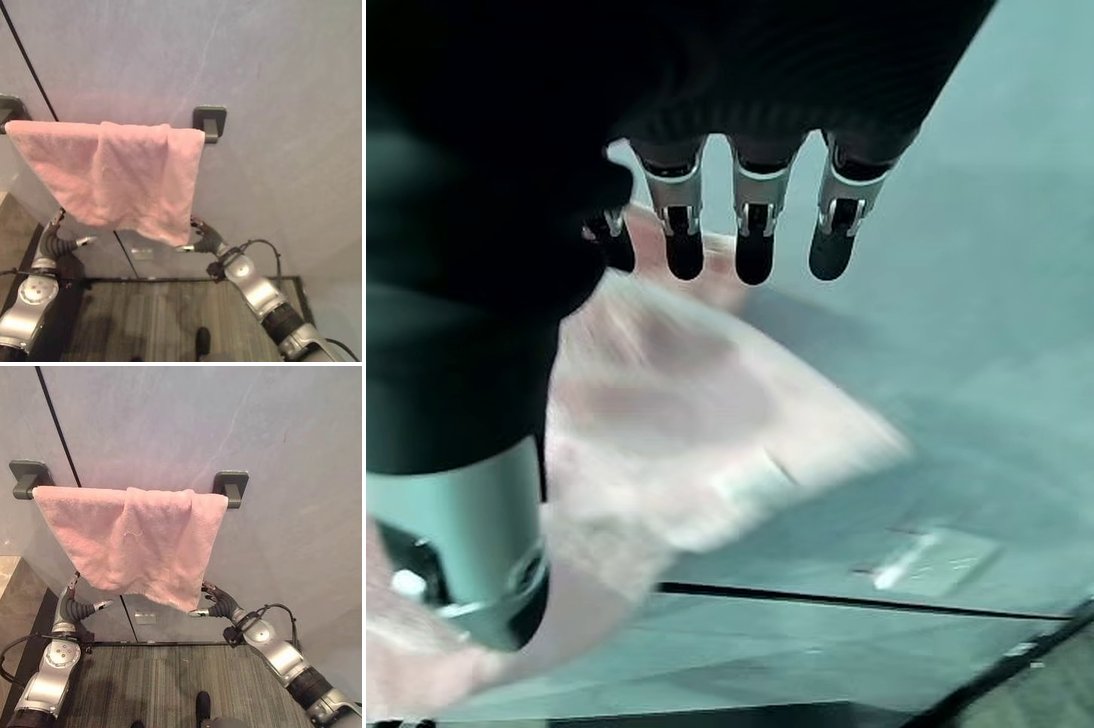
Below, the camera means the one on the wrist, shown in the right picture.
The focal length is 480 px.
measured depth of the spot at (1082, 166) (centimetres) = 23
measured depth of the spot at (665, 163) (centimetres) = 13
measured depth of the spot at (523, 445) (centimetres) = 7
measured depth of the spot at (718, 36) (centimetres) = 6
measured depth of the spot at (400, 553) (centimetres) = 7
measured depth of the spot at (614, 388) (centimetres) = 18
